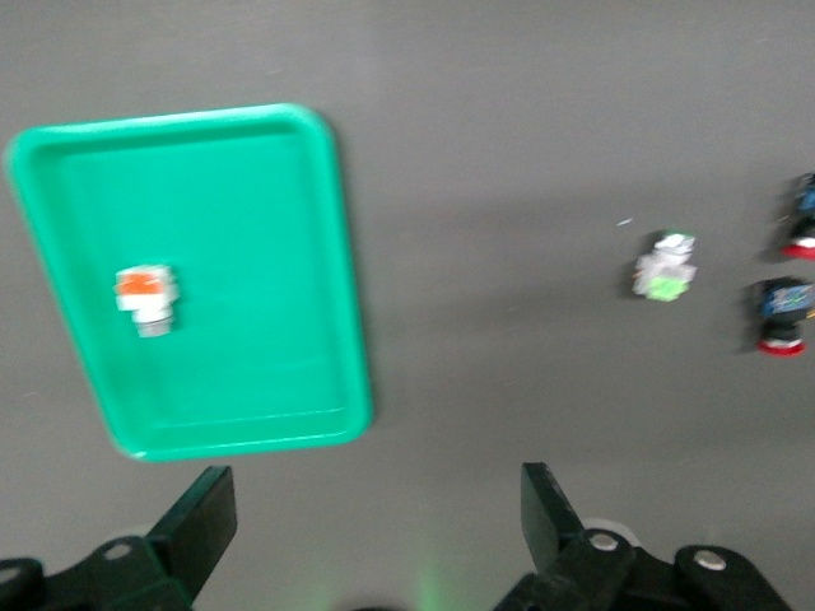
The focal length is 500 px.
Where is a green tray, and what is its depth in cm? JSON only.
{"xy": [222, 196], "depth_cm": 44.2}
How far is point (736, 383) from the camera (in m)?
0.539
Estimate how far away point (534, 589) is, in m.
0.084
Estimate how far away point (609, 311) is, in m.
0.500
